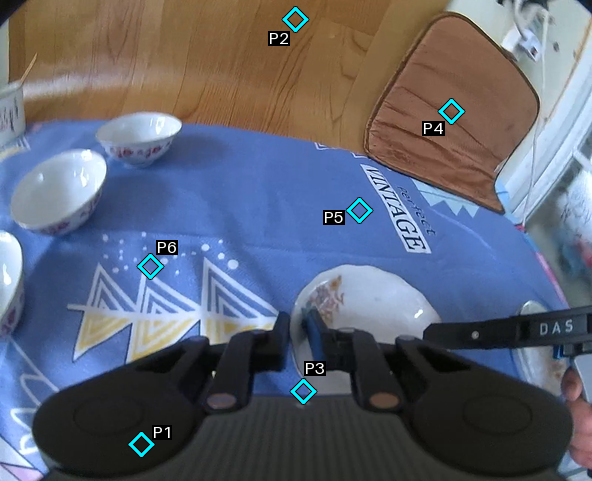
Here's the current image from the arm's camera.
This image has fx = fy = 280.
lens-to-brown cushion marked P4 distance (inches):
16.0
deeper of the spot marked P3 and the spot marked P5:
spot marked P5
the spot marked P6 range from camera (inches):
6.8
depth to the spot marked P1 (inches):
1.6
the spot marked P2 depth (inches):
11.6
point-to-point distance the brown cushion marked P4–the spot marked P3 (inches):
20.1
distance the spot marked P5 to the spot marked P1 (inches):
11.2
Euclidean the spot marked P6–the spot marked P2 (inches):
15.1
